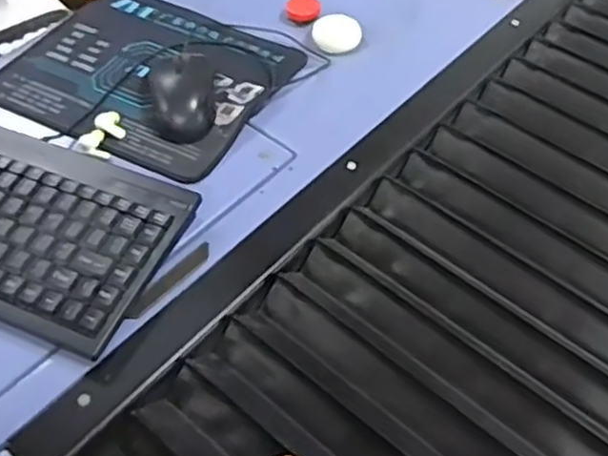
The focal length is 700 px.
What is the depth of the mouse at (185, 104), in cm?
63.8
